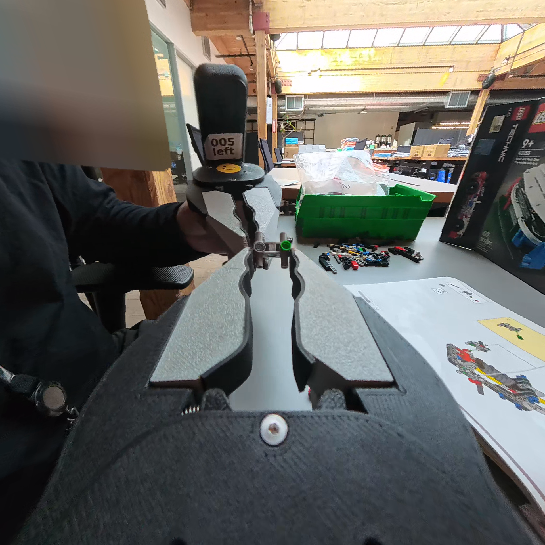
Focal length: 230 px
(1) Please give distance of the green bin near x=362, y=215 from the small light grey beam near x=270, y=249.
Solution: Somewhere around 43.9 centimetres.
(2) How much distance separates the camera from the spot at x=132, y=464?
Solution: I'd say 4.4 centimetres.
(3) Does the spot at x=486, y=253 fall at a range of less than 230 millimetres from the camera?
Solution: No
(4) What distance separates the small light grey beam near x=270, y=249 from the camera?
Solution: Roughly 14.6 centimetres from the viewpoint.
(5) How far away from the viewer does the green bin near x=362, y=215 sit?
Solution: About 51.6 centimetres.
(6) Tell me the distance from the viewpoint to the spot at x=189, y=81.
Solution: Roughly 416.0 centimetres.
